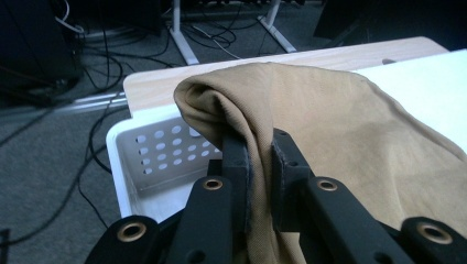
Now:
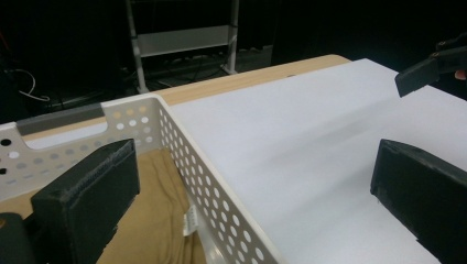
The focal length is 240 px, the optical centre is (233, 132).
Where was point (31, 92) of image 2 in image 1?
[65, 20]
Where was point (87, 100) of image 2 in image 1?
[117, 36]
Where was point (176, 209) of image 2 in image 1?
hidden
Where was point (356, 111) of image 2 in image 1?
out of view
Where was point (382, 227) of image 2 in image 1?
out of view
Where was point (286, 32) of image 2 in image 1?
out of view
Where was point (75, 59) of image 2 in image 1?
out of view
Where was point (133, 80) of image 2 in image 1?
[166, 20]
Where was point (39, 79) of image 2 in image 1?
[72, 6]
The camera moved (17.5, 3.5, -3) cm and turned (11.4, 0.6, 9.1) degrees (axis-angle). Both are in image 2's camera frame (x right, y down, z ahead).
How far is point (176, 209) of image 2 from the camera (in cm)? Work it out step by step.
Match in image 1: hidden, so can't triangulate
Estimated depth ≈ 23.9 cm
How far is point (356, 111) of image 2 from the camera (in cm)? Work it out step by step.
Match in image 1: out of view, so can't triangulate
Estimated depth ≈ 45.5 cm
